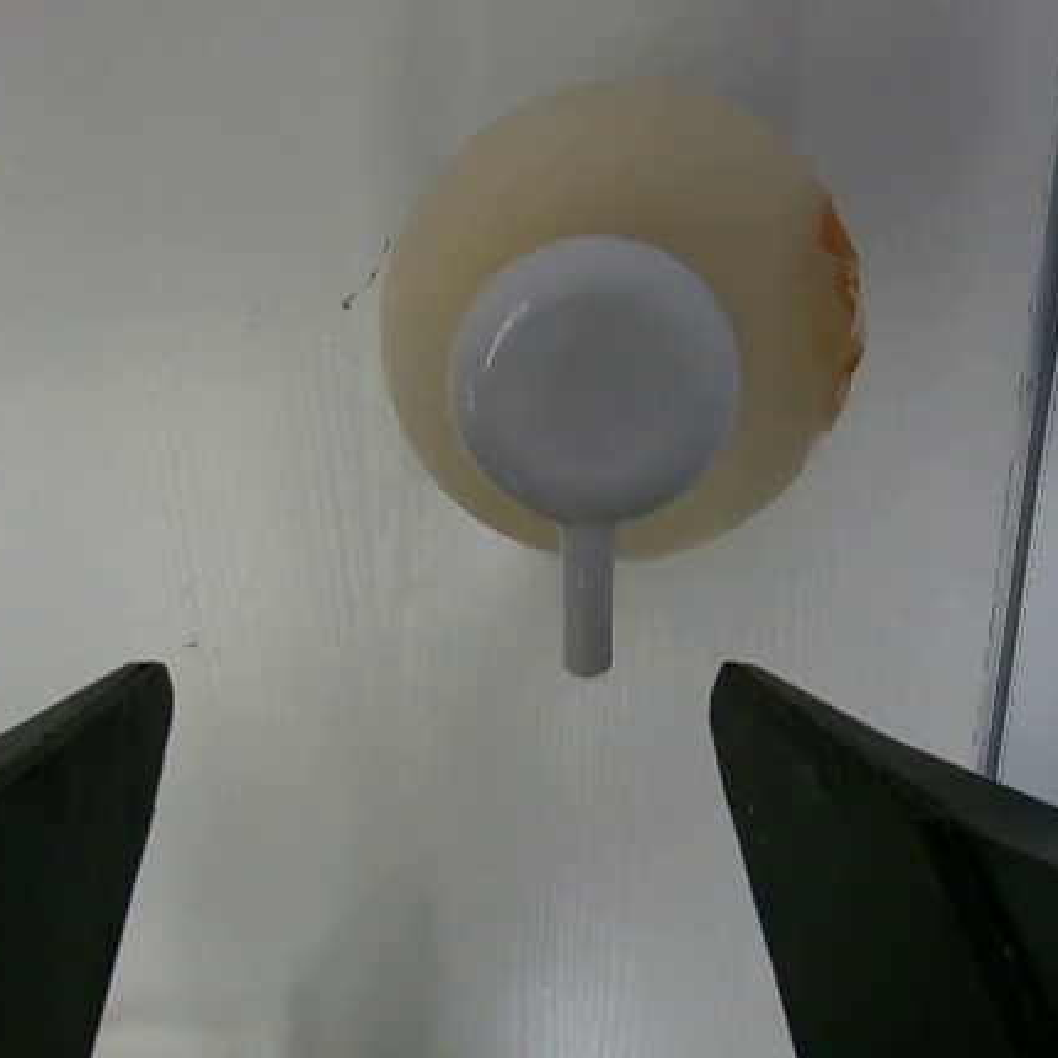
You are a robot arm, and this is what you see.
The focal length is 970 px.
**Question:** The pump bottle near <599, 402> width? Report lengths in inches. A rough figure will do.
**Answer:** Approximately 3in.

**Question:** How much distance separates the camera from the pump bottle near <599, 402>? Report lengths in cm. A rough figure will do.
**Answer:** About 10cm.

